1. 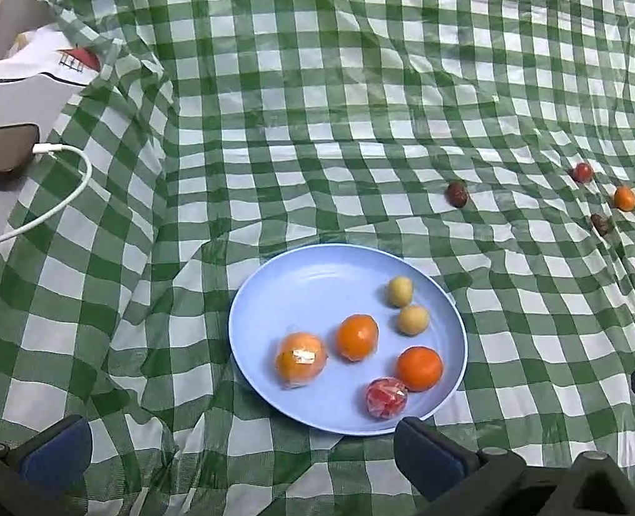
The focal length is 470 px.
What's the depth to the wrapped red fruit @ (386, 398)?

0.328 meters

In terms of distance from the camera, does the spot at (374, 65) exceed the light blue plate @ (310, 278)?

yes

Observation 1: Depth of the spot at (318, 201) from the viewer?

0.534 meters

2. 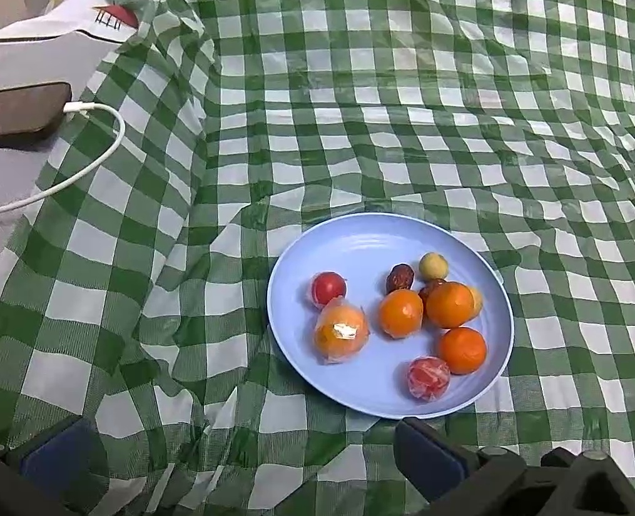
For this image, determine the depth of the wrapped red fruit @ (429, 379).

0.310 meters

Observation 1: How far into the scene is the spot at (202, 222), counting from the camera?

0.492 meters

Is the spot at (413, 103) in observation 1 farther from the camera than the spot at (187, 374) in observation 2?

yes

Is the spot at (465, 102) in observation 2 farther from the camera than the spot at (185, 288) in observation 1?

yes

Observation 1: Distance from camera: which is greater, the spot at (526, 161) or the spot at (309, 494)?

the spot at (526, 161)

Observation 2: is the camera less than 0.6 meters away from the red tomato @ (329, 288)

yes

